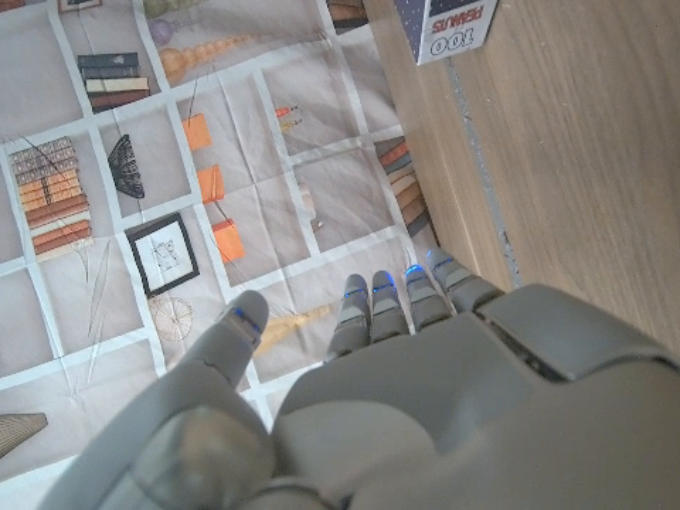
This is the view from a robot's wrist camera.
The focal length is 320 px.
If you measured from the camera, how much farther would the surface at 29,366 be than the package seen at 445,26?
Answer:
0.374 metres
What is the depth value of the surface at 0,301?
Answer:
0.592 metres
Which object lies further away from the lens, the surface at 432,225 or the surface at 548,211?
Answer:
the surface at 432,225
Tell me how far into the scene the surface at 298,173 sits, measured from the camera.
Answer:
0.557 metres
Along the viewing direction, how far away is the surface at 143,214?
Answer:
0.577 metres
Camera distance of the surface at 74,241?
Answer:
0.586 metres
